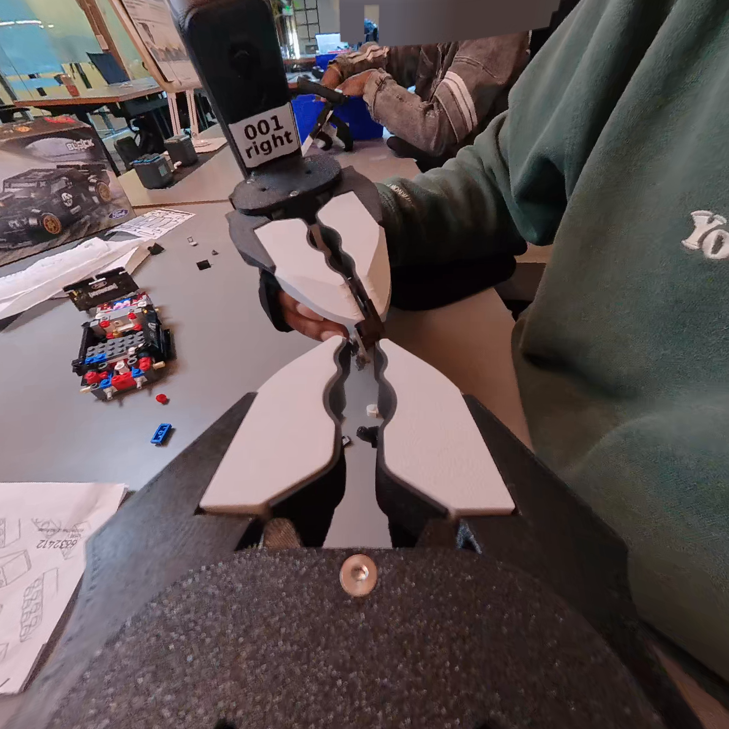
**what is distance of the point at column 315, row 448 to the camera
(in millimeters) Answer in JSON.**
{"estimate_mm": 75}

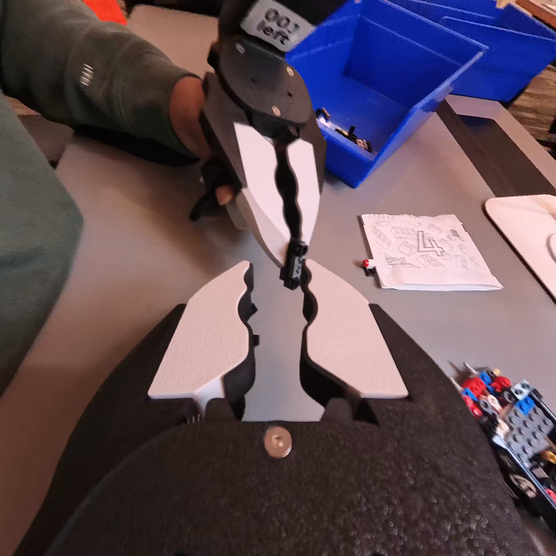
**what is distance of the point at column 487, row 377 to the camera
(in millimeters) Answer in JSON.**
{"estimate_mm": 191}

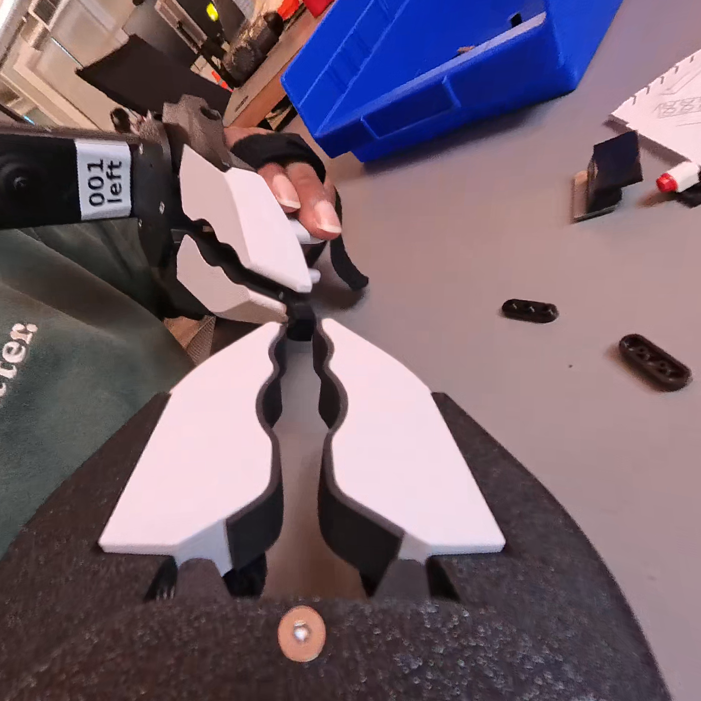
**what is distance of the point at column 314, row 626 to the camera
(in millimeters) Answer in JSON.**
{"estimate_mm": 51}

